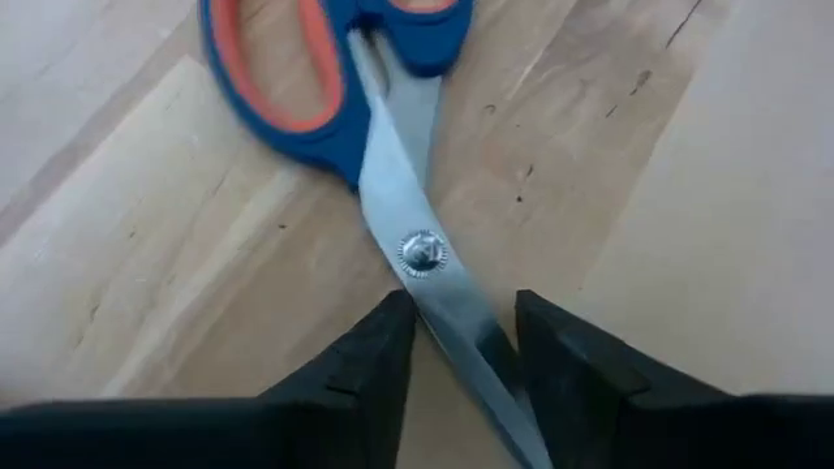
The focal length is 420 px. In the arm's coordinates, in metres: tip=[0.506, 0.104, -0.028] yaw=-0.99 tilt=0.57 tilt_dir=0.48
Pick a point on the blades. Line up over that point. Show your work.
Blades: at (448, 306)
Where the gripper would land: (459, 307)
Error right in the image ≈ -0.004 m
Error up in the image ≈ 0.000 m
Image right, in the arm's axes = (cos(yaw), sin(yaw)) = (cos(-0.99), sin(-0.99)) = (0.549, -0.836)
Image up, in the arm's axes = (-sin(yaw), cos(yaw)) = (0.836, 0.549)
Move = error right × image right + error up × image up = -0.004 × (0.549, -0.836) + 0.000 × (0.836, 0.549) = (-0.002, 0.003) m
Target = tip + move = (0.506, 0.104) + (-0.002, 0.003) = (0.504, 0.107) m
Distance to move = √((-0.002)² + 0.003²) = 0.004 m
Lined up already (within 0.02 m)? 0.004 < 0.02, so yes
